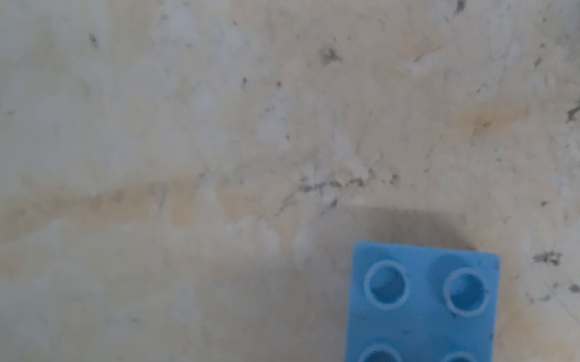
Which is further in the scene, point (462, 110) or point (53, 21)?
point (53, 21)

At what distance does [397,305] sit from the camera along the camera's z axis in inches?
3.13

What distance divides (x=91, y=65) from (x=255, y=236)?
55 millimetres

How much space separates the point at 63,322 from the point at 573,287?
0.417ft

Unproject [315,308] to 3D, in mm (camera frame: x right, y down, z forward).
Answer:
(7, 30, 105)

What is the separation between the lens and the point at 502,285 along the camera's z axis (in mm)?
96

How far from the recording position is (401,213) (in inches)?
4.07

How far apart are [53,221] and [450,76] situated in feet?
0.340

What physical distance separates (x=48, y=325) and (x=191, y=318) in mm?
35

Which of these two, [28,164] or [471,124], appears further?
[28,164]

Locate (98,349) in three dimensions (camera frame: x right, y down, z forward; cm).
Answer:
(-4.6, 4.0, 11.4)

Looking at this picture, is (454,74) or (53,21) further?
(53,21)

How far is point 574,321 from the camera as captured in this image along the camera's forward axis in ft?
0.300

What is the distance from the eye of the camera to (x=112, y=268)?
116 millimetres

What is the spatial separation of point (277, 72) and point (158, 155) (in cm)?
3.5

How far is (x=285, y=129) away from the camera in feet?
0.366

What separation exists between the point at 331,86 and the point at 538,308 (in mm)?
74

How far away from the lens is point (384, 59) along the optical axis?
109mm

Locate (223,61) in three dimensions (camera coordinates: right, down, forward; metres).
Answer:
(-0.014, -0.026, 0.116)

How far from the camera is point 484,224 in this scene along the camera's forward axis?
0.099 metres

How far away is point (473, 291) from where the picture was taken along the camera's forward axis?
0.255 ft
